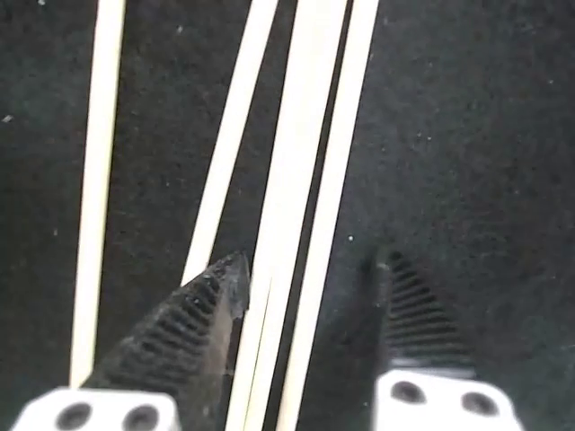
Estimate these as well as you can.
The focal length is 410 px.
Measure the straight-line distance from point (x=290, y=45) to point (x=474, y=52). Use inches. 2.0 inches.
How distant is point (x=384, y=229) from point (x=58, y=318), in inches? 4.0 inches.
How far does the camera sit from point (x=384, y=229), in inches? 4.9 inches.
